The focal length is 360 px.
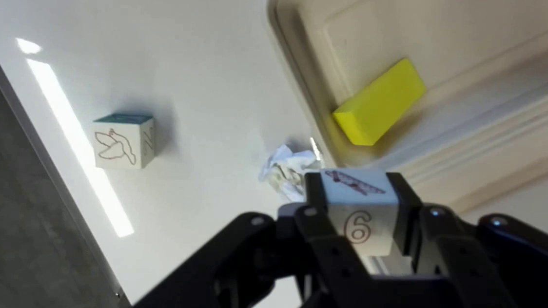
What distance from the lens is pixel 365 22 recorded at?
0.242 m

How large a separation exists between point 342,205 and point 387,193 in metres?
0.021

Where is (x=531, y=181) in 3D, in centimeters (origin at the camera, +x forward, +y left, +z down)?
(26.4, -19.6, 2.1)

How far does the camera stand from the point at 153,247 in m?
0.282

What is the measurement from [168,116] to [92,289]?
141.3cm

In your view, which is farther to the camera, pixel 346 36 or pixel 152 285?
pixel 152 285

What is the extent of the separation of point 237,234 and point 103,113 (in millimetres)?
184

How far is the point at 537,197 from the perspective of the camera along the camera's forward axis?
0.260m

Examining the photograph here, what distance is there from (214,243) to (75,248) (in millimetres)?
1462

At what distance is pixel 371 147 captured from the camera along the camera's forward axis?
25.4 cm

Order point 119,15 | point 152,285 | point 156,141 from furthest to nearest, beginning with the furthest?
1. point 152,285
2. point 156,141
3. point 119,15

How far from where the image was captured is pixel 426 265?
0.122 meters

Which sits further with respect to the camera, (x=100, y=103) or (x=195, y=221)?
(x=195, y=221)

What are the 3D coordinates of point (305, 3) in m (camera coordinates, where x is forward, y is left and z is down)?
(0.237, -0.021, -0.099)

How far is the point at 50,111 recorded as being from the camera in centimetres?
25.1

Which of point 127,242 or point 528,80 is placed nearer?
point 528,80

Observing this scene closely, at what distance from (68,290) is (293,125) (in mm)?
1491

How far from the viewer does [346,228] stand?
146 mm

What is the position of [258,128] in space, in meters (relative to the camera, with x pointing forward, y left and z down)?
(0.260, 0.011, -0.019)

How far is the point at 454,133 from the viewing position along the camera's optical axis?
237 millimetres

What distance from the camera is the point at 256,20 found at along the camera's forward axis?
241mm

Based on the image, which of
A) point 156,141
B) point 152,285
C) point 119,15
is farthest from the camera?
point 152,285

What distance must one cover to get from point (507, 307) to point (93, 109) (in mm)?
257
